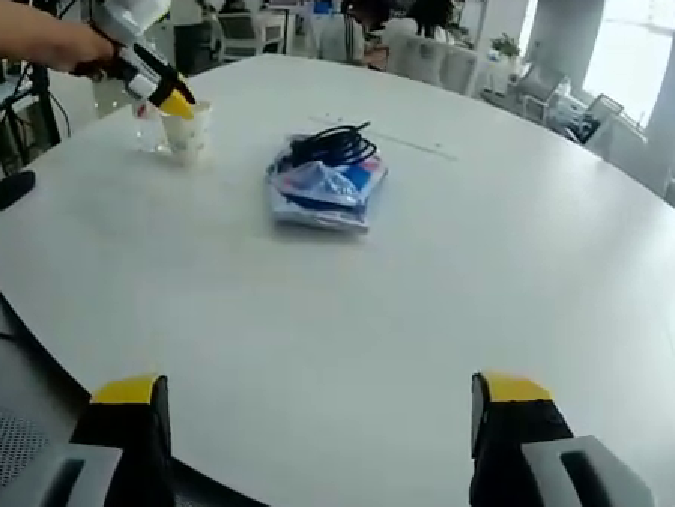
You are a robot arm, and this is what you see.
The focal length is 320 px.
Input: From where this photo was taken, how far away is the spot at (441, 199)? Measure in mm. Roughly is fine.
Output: 423
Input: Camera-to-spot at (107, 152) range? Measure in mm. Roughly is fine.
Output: 417
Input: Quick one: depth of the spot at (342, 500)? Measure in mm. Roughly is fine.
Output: 159
